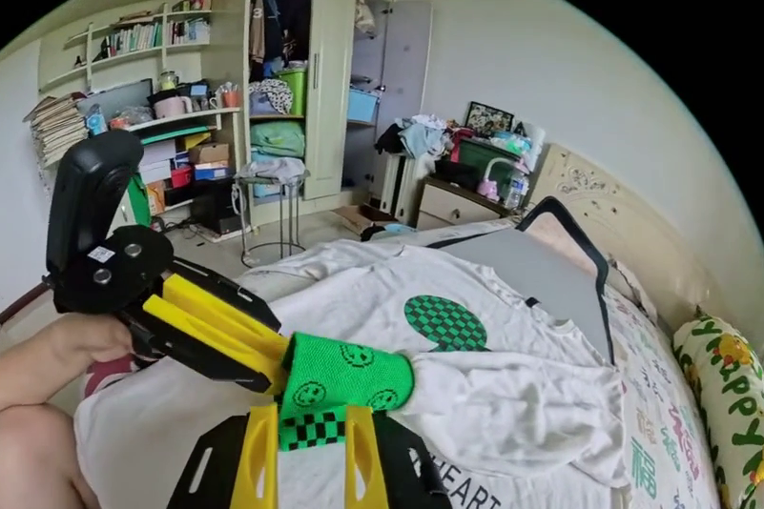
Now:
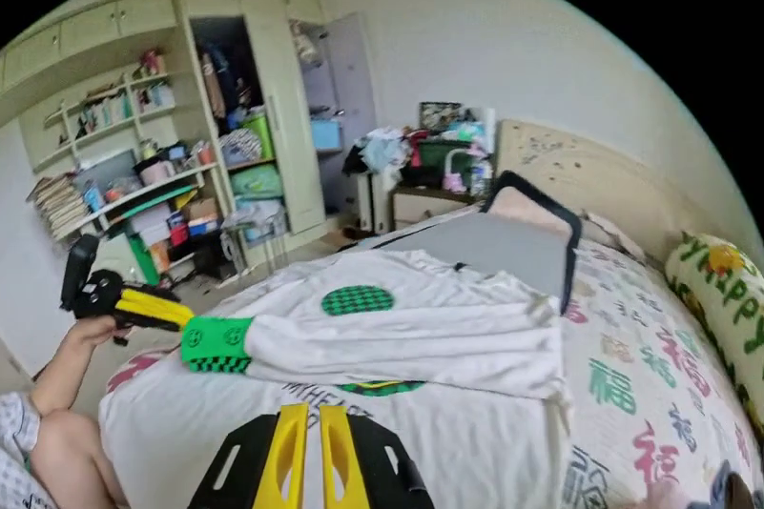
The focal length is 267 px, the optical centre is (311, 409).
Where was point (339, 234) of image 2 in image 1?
[354, 210]
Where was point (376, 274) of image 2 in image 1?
[454, 286]
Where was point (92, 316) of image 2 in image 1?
moved
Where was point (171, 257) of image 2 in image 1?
[168, 200]
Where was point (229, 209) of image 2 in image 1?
[243, 159]
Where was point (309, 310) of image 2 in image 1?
[393, 318]
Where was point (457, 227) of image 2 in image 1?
[501, 242]
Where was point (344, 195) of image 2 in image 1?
[364, 171]
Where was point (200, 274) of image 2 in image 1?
[196, 223]
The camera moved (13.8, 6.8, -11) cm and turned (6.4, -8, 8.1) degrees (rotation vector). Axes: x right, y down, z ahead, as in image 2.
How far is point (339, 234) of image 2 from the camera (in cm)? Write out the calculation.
In image 1: (354, 210)
Lens distortion: too large to triangulate
Depth ≈ 187.1 cm
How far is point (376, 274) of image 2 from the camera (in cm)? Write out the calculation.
In image 1: (454, 286)
Lens distortion: too large to triangulate
Depth ≈ 48.9 cm
